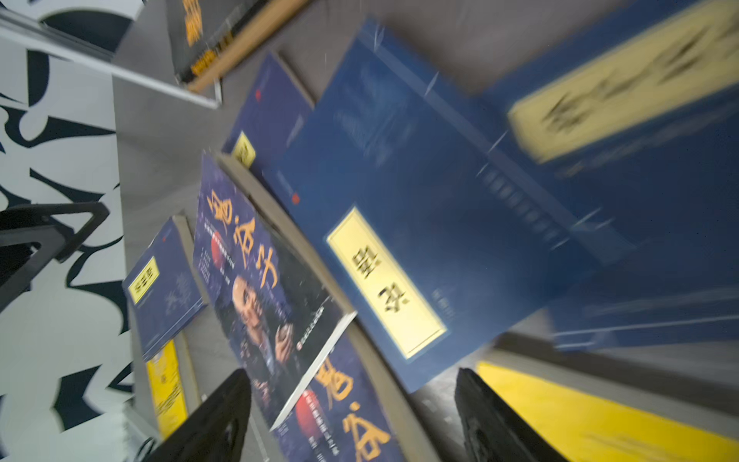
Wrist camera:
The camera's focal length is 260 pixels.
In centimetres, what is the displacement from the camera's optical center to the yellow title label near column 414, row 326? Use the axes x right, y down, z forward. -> [3.7, 5.2, 15.6]
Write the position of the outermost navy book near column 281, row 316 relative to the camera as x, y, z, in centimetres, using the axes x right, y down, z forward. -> [-6.1, 6.5, 21.9]
